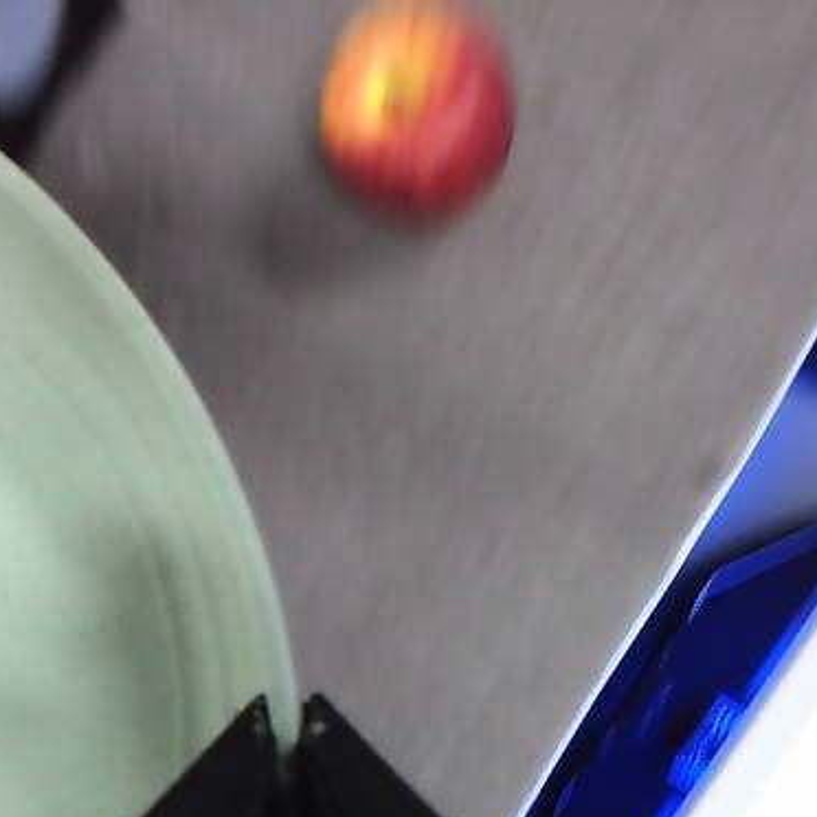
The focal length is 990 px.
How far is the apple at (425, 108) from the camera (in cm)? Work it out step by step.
Actual span ≈ 7.1 cm
Endpoints: (321, 108), (512, 108)
Span in pixels = 512 − 321 = 191 px
Depth = focal length × actual span / span in pixels = 990 × 7.1 / 191 = 36.8 cm
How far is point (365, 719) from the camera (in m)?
0.390
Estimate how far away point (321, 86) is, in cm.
44.1
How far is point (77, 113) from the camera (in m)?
0.466
